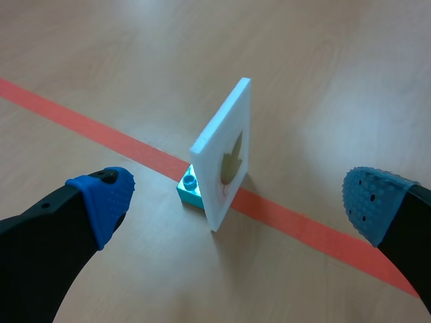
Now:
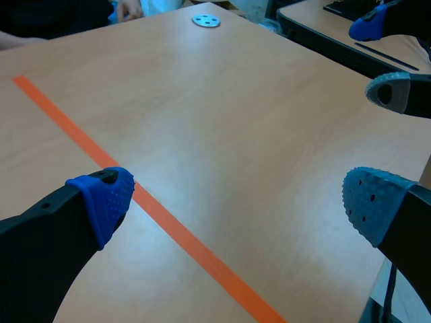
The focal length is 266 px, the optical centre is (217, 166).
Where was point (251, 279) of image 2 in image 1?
[336, 219]
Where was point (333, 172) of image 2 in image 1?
[384, 60]
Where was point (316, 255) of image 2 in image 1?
[405, 165]
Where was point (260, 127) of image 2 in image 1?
[272, 31]
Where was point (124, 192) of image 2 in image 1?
on the gripper
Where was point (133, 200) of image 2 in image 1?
[139, 161]
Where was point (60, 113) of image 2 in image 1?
[3, 80]
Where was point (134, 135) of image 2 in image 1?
[112, 81]
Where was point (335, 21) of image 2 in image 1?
out of view
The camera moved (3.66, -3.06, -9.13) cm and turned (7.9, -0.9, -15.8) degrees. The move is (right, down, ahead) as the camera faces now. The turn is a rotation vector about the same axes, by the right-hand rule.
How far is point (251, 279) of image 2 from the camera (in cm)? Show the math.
Match in image 1: (336, 219)
Lens distortion: small
Without the rotation = (336, 219) rotated by (-7.9, 0.9, 15.8) degrees = (322, 292)
Parallax in x = 322 - 251 = 71 px
Pixels from centre = 322 - 217 = 105 px
Depth = (focal length * move right - pixels from centre * move ahead) / parallax = (266 * 3.66 - 105 * (-9.13)) / 71 = (973.56 - (-958.65)) / 71 = 1932.21 / 71 = 27.2 cm
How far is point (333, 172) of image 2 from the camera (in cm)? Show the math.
Match in image 1: (384, 60)
Lens distortion: small
Without the rotation = (384, 60) rotated by (-7.9, 0.9, 15.8) degrees = (402, 147)
Parallax in x = 402 - 333 = 69 px
Pixels from centre = 402 - 217 = 185 px
Depth = (focal length * move right - pixels from centre * move ahead) / parallax = (266 * 3.66 - 185 * (-9.13)) / 69 = (973.56 - (-1689.05)) / 69 = 2662.61 / 69 = 38.6 cm
